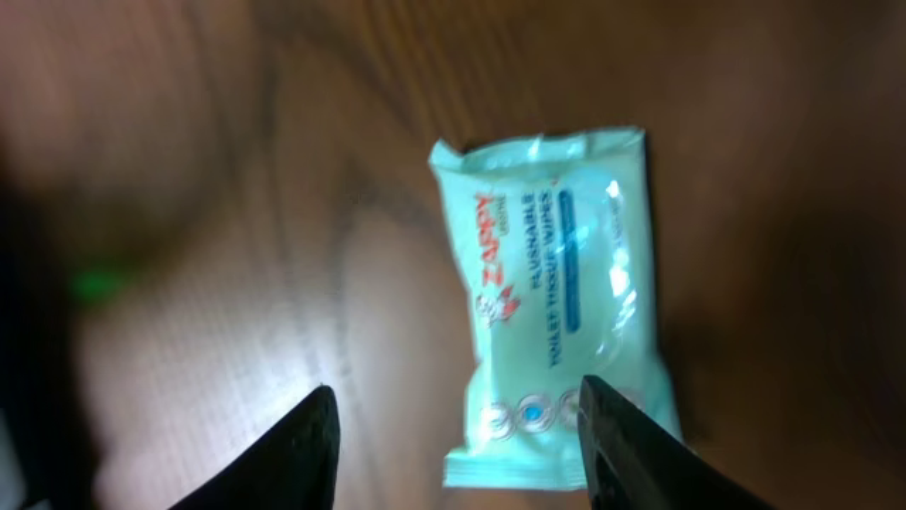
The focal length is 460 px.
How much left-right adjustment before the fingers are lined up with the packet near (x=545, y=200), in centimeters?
3.5 cm to the right, roughly.
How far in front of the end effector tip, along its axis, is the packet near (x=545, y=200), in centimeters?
That'd be 8.9 cm.
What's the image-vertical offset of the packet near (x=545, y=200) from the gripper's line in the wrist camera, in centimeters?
Move 1.9 cm up.
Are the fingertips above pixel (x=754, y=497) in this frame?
Yes.
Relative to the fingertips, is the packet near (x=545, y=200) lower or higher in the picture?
In the picture, the packet near (x=545, y=200) appears higher than the fingertips.
